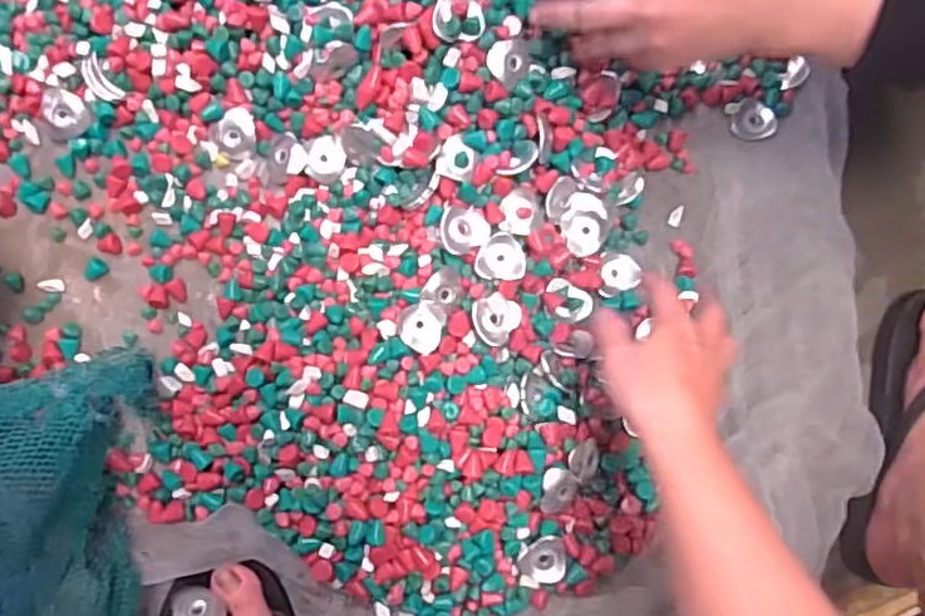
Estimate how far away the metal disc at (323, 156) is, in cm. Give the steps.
Edge pixels: (325, 135), (325, 183)
Real size ≈ 3.6 cm
Apparent size = 183 - 135 = 48 px
Focal length ≈ 730 px
Distance = focal length · real size / apparent size = 730 · 3.6 / 48 = 54.8 cm
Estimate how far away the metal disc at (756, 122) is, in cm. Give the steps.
Edge pixels: (729, 121), (778, 121)
Real size ≈ 4.0 cm
Apparent size = 778 - 729 = 49 px
Distance = focal length · real size / apparent size = 730 · 4.0 / 49 = 59.6 cm
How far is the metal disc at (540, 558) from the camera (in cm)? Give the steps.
Edge pixels: (517, 562), (568, 561)
Real size ≈ 3.7 cm
Apparent size = √((568 - 517)² + (562 - 561)²) = 51 px
Distance = focal length · real size / apparent size = 730 · 3.7 / 51 = 53.0 cm
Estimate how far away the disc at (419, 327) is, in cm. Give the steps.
Edge pixels: (424, 300), (424, 355)
Real size ≈ 3.9 cm
Apparent size = 355 - 300 = 55 px
Distance = focal length · real size / apparent size = 730 · 3.9 / 55 = 51.8 cm
